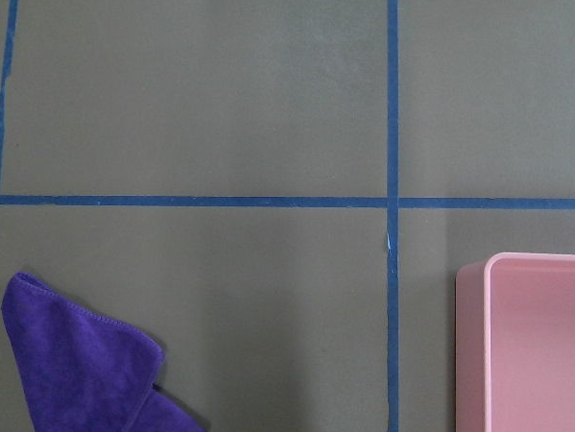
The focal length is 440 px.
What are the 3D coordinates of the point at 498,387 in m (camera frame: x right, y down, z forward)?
(0.189, 0.153, 0.394)

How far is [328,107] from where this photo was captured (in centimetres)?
43.6

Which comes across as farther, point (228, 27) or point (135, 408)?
point (228, 27)

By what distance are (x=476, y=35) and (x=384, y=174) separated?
0.538 ft

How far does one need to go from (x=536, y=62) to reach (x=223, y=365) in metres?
0.415

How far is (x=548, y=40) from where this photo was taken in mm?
424

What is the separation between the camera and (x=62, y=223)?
1.474ft

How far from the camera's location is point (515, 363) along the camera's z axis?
39.5cm

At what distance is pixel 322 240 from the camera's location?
42.4 centimetres

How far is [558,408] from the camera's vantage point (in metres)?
0.387

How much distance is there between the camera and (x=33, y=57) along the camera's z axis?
47.0 centimetres

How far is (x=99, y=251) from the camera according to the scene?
44.3 centimetres

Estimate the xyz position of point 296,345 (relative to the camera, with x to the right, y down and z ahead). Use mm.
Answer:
(8, 121, 416)

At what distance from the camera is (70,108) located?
0.461 meters

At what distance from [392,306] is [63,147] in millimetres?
364

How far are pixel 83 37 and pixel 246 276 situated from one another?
0.303 m

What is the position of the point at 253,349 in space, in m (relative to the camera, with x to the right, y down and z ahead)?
(-0.032, 0.127, 0.419)

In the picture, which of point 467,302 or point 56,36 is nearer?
point 467,302

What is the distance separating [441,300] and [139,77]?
37.0cm

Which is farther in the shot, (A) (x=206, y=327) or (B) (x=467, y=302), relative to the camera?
(A) (x=206, y=327)

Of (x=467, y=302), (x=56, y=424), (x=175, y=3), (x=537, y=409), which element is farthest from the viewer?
(x=175, y=3)

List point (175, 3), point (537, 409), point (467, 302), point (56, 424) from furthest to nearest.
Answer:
point (175, 3)
point (56, 424)
point (537, 409)
point (467, 302)

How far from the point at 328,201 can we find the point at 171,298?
0.179 m
